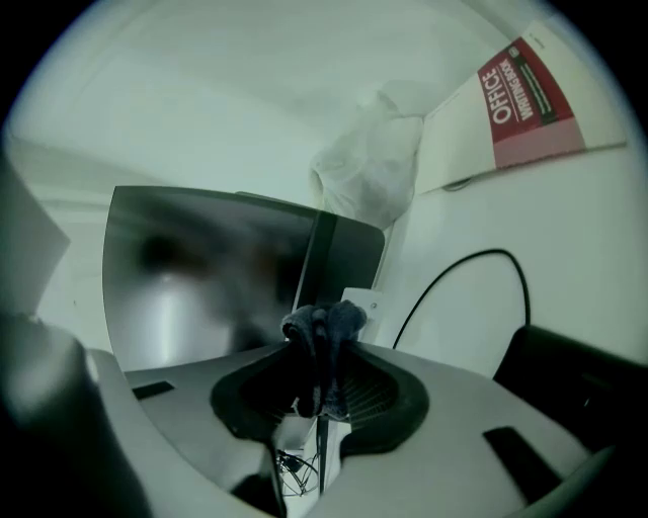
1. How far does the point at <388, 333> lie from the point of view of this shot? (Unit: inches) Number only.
7.0
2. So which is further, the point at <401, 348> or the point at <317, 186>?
point at <317, 186>
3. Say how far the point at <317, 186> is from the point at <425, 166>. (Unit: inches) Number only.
8.7
